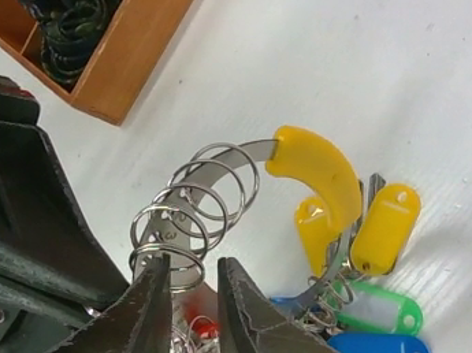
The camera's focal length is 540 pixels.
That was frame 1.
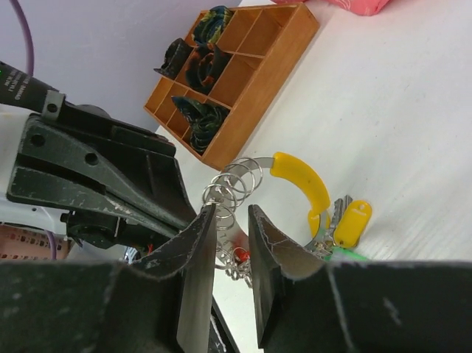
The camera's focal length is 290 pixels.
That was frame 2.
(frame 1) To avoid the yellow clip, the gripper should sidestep left.
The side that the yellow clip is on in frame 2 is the right.
